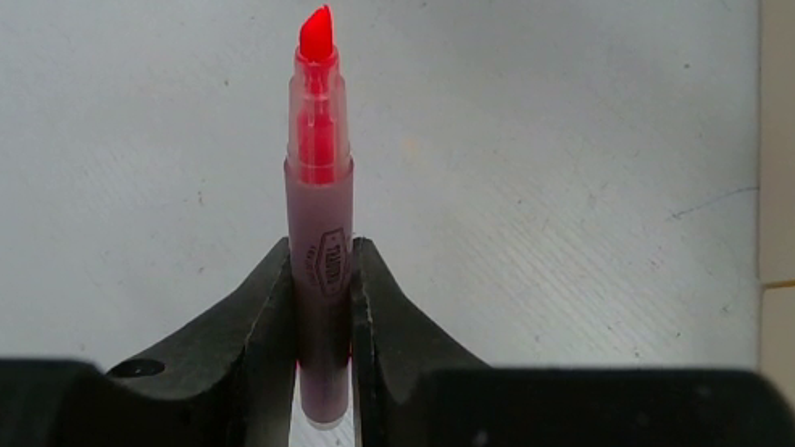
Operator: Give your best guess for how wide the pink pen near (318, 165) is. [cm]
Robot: Around 1.0 centimetres across.
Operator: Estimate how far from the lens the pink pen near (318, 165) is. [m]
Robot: Estimated at 0.096 metres.
